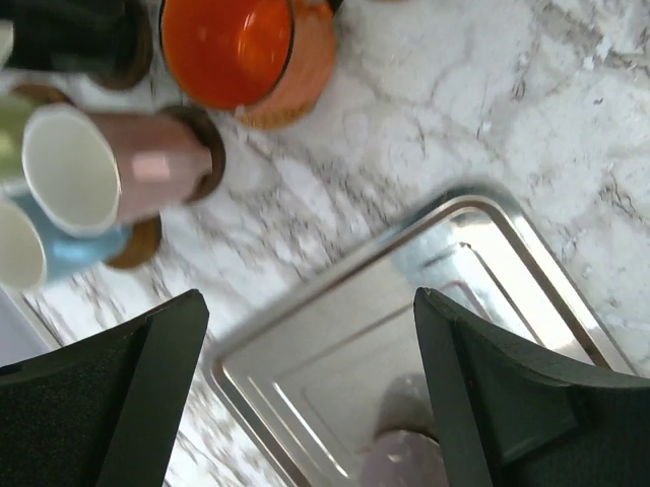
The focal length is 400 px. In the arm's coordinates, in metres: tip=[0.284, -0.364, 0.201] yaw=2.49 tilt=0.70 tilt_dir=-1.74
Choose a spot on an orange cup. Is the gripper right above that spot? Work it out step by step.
Orange cup: at (256, 60)
Going straight down, the gripper lands at: (401, 216)
Error right in the image: about -0.114 m
Error up in the image: about 0.118 m
Image right, in the arm's axes = (cos(yaw), sin(yaw)) = (cos(2.49), sin(2.49)) = (-0.795, 0.606)
Image up, in the arm's axes = (-sin(yaw), cos(yaw)) = (-0.606, -0.795)
Move = error right * image right + error up * image up = -0.114 * (-0.795, 0.606) + 0.118 * (-0.606, -0.795) = (0.019, -0.163) m
Goal = tip + move = (0.284, -0.364) + (0.019, -0.163) = (0.303, -0.527) m
Length of the move = sqrt(0.019^2 + (-0.163)^2) = 0.164 m
Lined up (within 0.02 m)? 0.164 >= 0.02, so no
